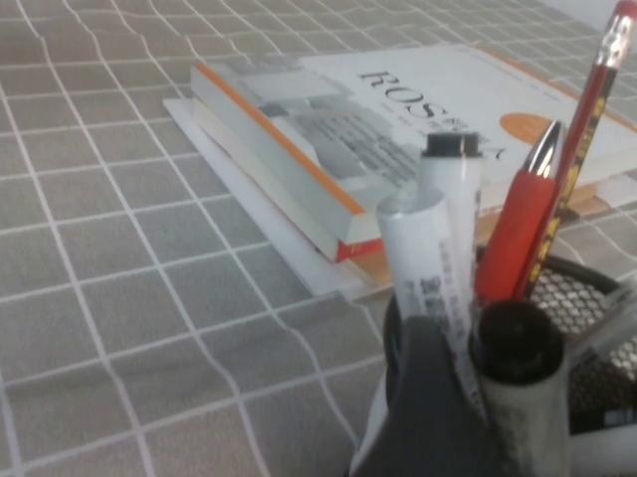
The spot at (389, 60) sits 46.7 centimetres from the camera.
The scene depth at the spot at (635, 132) is 42.6 centimetres.
Relative to the camera, the spot at (334, 408) sits at a depth of 25.1 centimetres.
